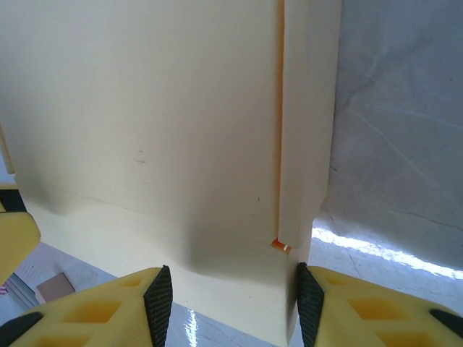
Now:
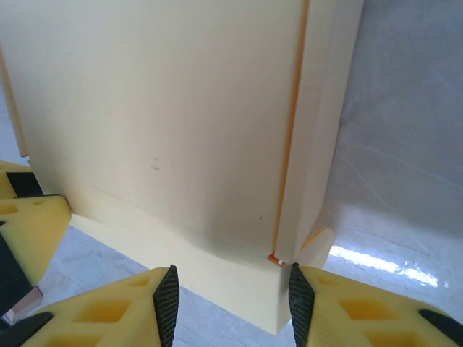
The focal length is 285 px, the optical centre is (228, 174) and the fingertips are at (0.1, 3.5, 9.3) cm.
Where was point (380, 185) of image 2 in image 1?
[417, 153]
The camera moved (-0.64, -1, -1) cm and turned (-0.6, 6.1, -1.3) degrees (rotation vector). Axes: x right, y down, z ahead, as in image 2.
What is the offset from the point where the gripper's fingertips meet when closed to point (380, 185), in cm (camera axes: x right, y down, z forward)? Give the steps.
In image 1: (417, 153)
Lens distortion: small
Corrected for the turn = (417, 153) rotated by (0.6, -6.1, 1.3) degrees = (377, 155)
Parallax in y = 155 - 185 = -30 px
Pixels from centre = 155 - 174 = -19 px
Depth = (focal length * move down - pixels from centre * move ahead) / parallax = (285 * (-1) - (-19) * (-1)) / (-30) = (-285 - 19) / (-30) = -304 / (-30) = 10.1 cm
Right of the camera = (x - centre x) * depth / focal length = (380 - 228) * 10.1 / 285 = 5.4 cm
Down from the camera = (y - centre y) * depth / focal length = (185 - 174) * 10.1 / 285 = 0.4 cm
From the fingertips = (right, down, depth) - fingertips = (5.4, 0.4, 10.1) - (0.1, 3.5, 9.3) = (5.3, -3.1, 0.8) cm
Would the fingertips close on that exact spot? no
